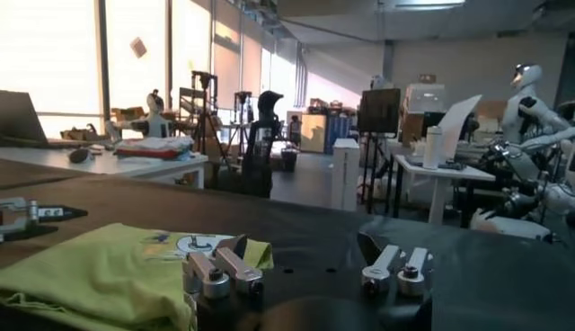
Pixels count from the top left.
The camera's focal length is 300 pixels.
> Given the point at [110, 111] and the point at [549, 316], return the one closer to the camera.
The point at [549, 316].
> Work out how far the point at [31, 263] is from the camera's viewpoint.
349 millimeters.
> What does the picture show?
A robotics workspace with gripper fingers over a dark table, and desks, tripods and humanoid robots in a sunlit room behind.
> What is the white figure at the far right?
A humanoid robot
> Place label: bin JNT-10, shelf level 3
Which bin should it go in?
It should go in bin JNT-10.
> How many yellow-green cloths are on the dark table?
One
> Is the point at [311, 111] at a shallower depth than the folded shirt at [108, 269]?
No.
